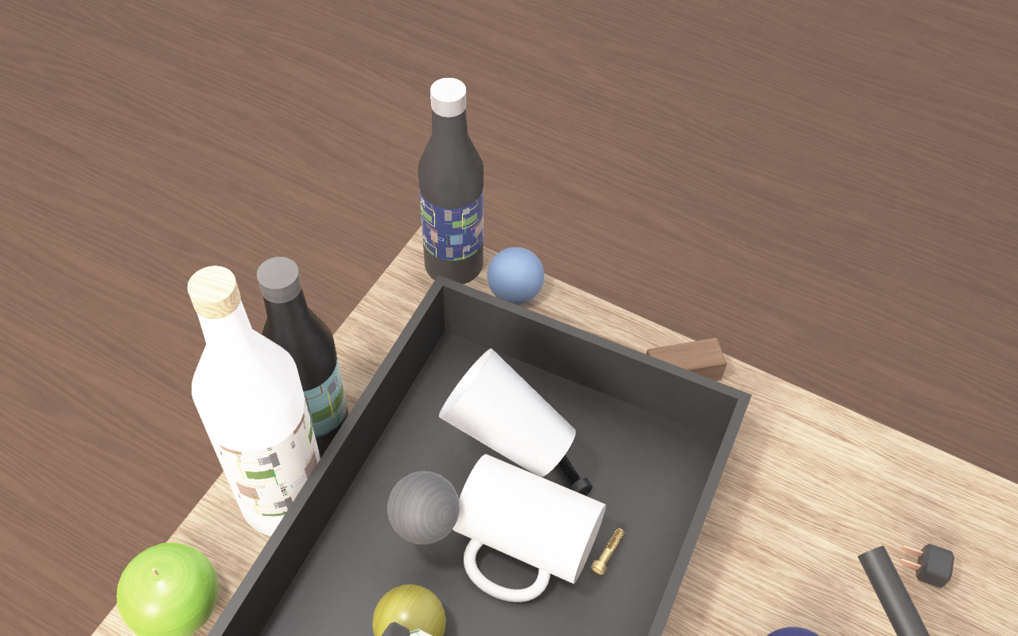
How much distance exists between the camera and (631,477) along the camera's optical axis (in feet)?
2.993

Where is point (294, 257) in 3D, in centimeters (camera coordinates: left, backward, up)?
(46.8, -225.0, 13.1)

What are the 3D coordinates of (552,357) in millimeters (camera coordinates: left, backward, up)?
(-40, -953, -36)

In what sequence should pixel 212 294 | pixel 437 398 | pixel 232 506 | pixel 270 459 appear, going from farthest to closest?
pixel 437 398 → pixel 232 506 → pixel 270 459 → pixel 212 294

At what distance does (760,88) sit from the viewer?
2.605 meters

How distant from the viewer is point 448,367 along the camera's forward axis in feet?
3.200

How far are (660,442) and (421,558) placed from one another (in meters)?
0.239

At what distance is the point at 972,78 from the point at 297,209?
1.737m

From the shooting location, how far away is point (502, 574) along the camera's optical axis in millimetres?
857

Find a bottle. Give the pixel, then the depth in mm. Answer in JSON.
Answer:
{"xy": [304, 346], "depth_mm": 794}

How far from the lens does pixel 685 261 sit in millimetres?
2269

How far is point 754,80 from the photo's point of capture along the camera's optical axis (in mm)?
2622

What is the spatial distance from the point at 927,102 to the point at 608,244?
0.960 metres

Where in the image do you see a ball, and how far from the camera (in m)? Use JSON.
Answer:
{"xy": [423, 507], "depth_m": 0.784}

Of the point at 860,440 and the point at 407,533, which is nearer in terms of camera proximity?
the point at 407,533

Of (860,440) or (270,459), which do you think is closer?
(270,459)

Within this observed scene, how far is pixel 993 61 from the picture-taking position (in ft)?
8.817

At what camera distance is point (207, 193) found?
2354mm

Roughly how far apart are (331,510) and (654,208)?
1.613 meters
